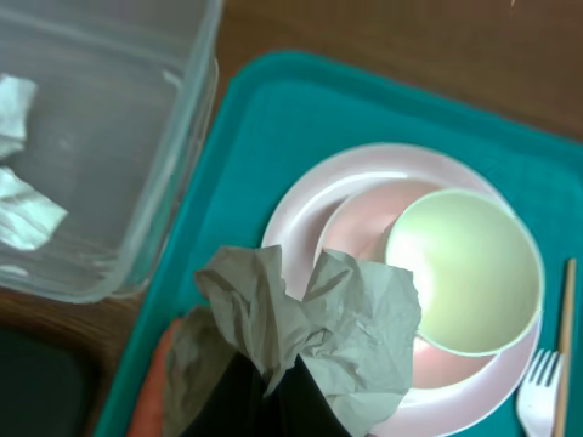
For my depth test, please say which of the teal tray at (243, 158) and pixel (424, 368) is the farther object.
The teal tray at (243, 158) is farther.
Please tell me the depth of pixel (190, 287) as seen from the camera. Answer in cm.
Close to 25.9 cm.
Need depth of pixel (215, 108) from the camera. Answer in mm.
It's about 292 mm away.
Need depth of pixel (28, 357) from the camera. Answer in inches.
About 9.2 in.
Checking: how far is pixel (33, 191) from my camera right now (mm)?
Approximately 230 mm.
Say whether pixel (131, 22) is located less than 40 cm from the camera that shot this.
Yes.
